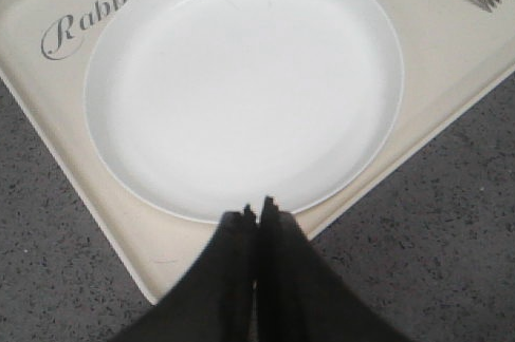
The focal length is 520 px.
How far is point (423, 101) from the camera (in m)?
0.300
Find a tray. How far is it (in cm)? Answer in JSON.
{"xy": [39, 29], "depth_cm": 35.6}
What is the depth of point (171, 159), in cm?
29.8
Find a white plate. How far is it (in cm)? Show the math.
Position in the image: (243, 81)
Opposite edges: (86, 102), (402, 66)
Span in the image = √((402 − 86)² + (102 − 66)²) = 318 px
Physical span ≈ 18.3 cm
Depth = focal length × physical span / span in the image = 520 × 18.3 / 318 = 29.9 cm
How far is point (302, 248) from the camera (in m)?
0.099
